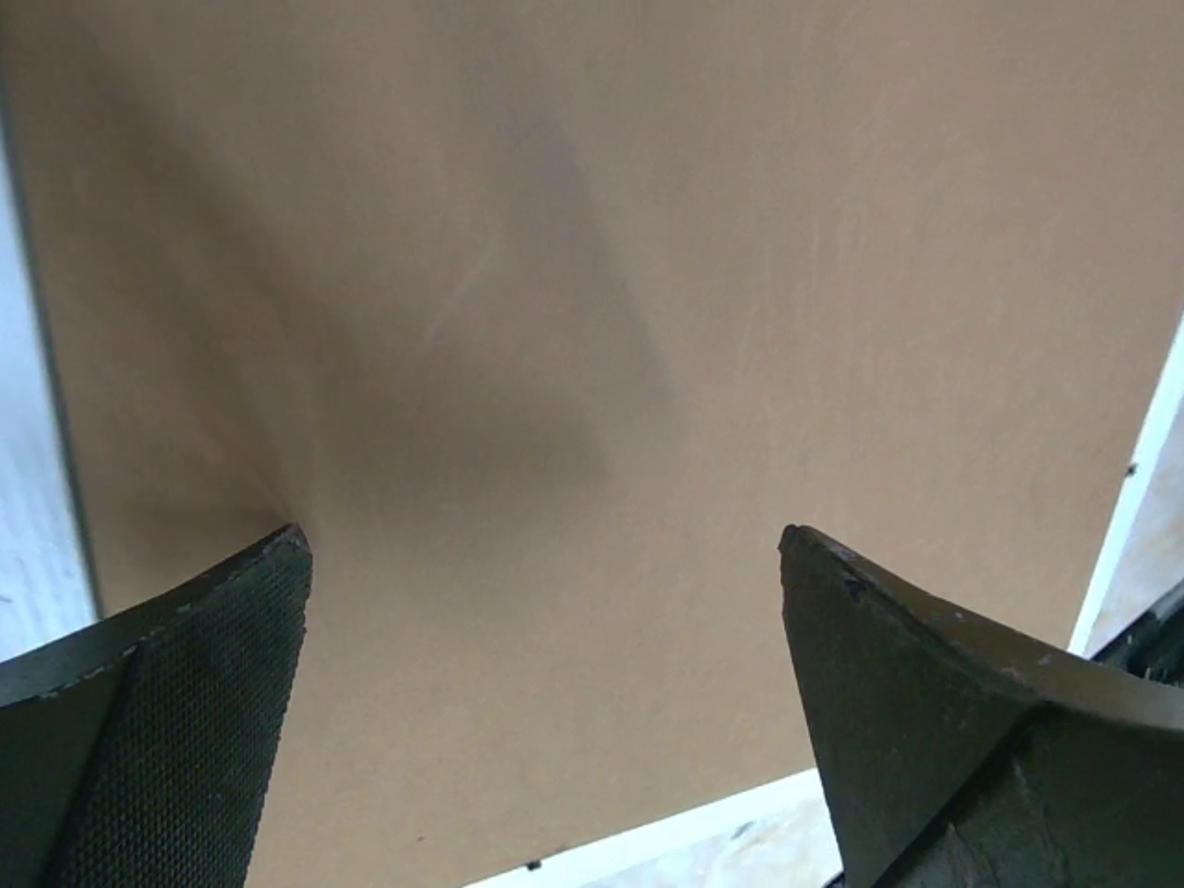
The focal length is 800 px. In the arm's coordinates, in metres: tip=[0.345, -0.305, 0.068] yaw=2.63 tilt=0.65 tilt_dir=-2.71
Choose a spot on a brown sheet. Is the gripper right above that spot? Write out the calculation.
Brown sheet: pixel (552, 291)
Going straight down, the gripper lands at: (489, 488)
Error right in the picture ~ 0.014 m
Error up in the picture ~ 0.043 m
Picture right, in the arm's axes = (cos(yaw), sin(yaw)) = (cos(2.63), sin(2.63)) = (-0.872, 0.490)
Picture up, in the arm's axes = (-sin(yaw), cos(yaw)) = (-0.490, -0.872)
Move = error right * picture right + error up * picture up = 0.014 * (-0.872, 0.490) + 0.043 * (-0.490, -0.872) = (-0.033, -0.031) m
Goal = tip + move = (0.345, -0.305) + (-0.033, -0.031) = (0.312, -0.336) m
Distance to move = sqrt((-0.033)**2 + (-0.031)**2) = 0.045 m
Lined up (within 0.02 m)? 0.045 >= 0.02, so no
